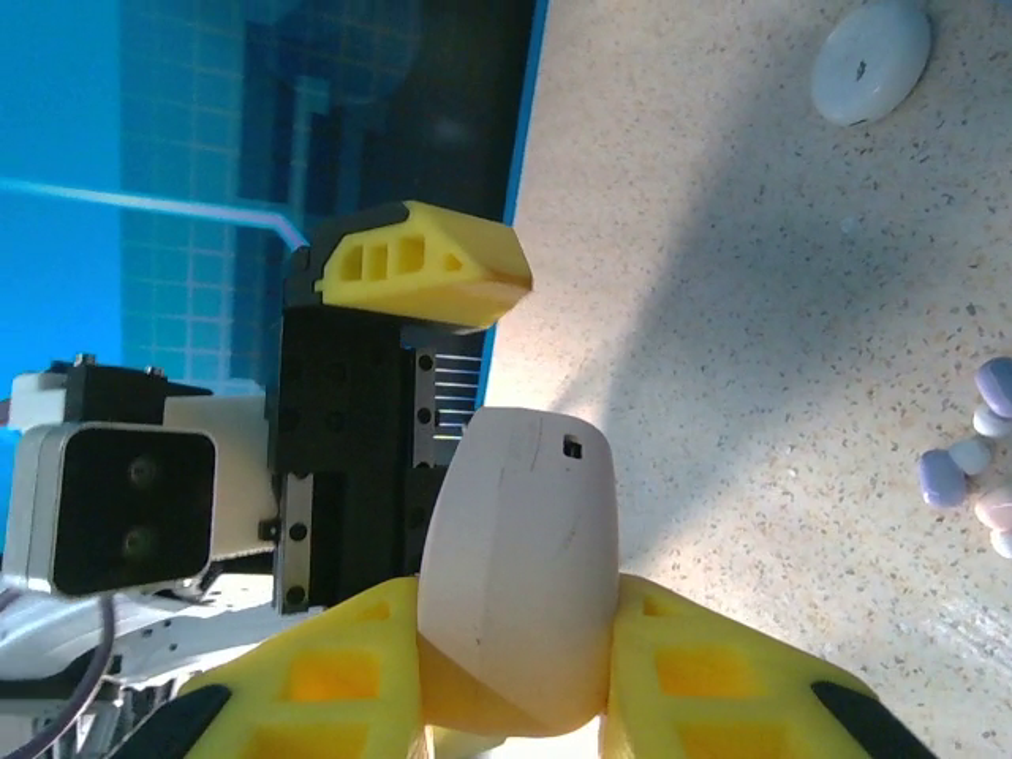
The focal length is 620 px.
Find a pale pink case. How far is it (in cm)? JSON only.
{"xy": [513, 593], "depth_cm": 7.7}
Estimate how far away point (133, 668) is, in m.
0.403
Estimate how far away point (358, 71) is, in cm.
66.5
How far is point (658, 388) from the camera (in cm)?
41.6
